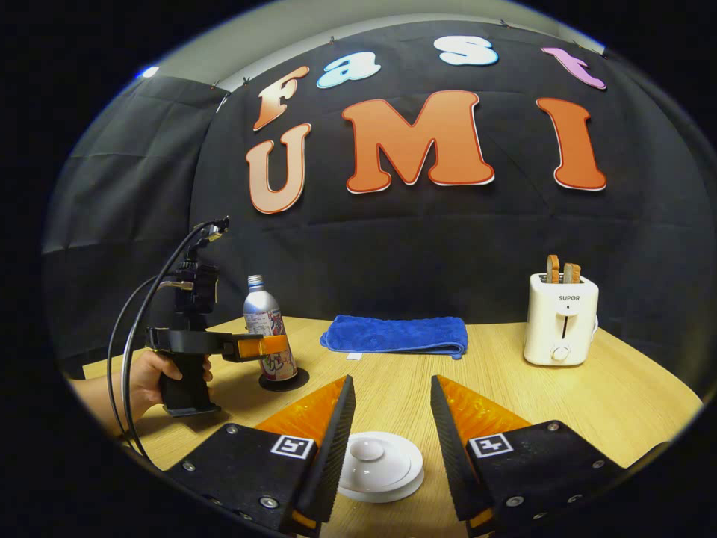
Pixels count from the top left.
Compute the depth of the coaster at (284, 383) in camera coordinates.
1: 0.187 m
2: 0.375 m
2: 0.375 m
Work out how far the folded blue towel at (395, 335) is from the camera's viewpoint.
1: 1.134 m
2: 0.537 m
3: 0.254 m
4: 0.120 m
2: 0.537 m
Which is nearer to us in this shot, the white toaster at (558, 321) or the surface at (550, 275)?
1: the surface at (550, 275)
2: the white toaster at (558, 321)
2: the white toaster at (558, 321)
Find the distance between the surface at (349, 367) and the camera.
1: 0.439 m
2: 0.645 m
1: 0.439 m
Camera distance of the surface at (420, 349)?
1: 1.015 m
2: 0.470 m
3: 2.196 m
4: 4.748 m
2: 0.470 m
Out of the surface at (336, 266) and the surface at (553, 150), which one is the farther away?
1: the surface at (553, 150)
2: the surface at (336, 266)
2: the surface at (336, 266)
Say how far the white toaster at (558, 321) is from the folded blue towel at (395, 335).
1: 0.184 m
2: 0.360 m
2: 0.360 m
